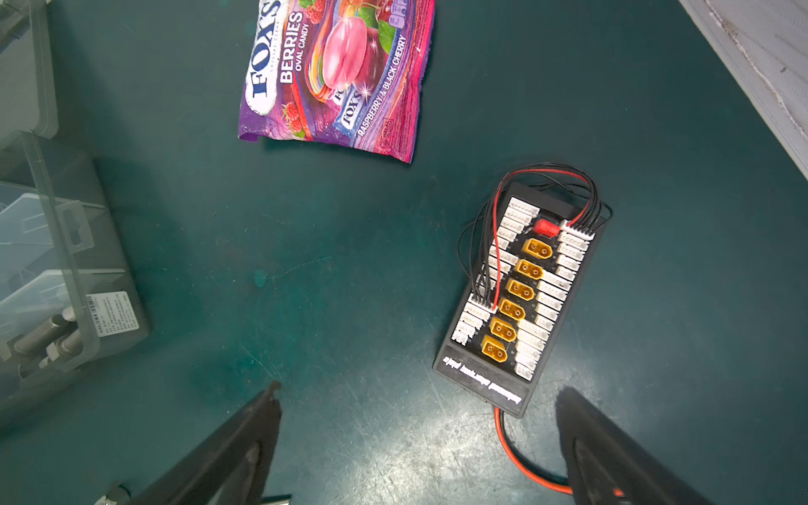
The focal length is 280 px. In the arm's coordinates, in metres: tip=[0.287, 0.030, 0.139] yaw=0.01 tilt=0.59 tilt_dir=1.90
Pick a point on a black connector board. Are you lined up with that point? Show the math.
Black connector board: at (478, 356)
Where the gripper would land: (446, 334)
Offset right in the picture: about 0.022 m
Offset up in the picture: about -0.013 m
Picture right, in the arm's axes = (cos(yaw), sin(yaw)) = (cos(0.01), sin(0.01)) = (1.000, 0.010)
Picture up, in the arm's axes = (-sin(yaw), cos(yaw)) = (-0.010, 1.000)
Move = offset right * picture right + offset up * picture up = 0.022 * (1.000, 0.010) + (-0.013) * (-0.010, 1.000) = (0.022, -0.013) m
Target = tip + move = (0.287, 0.030) + (0.022, -0.013) = (0.309, 0.017) m
Length of the move = sqrt(0.022^2 + (-0.013)^2) = 0.026 m
Lined up (within 0.02 m)? 0.026 >= 0.02, so no
